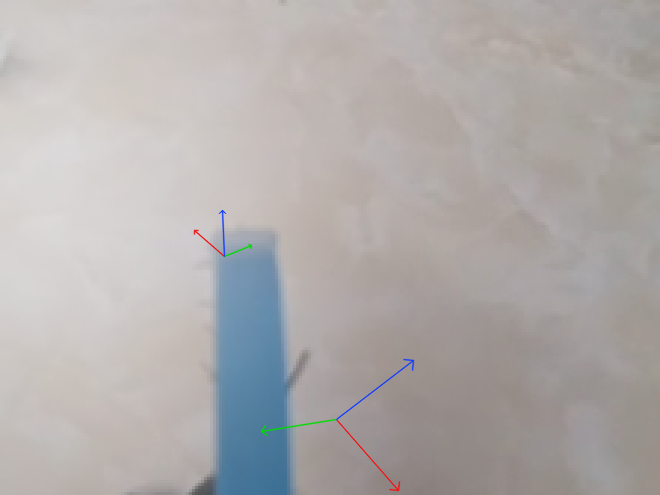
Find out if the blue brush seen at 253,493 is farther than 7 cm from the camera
Yes.
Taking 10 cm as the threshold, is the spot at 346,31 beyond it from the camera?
Yes.
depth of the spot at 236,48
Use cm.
29.5 cm.
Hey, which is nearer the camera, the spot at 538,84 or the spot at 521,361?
The spot at 521,361.
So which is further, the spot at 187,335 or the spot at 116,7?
The spot at 116,7.
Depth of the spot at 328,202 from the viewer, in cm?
27.8 cm.
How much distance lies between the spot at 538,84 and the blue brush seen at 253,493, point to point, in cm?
22.8 cm.
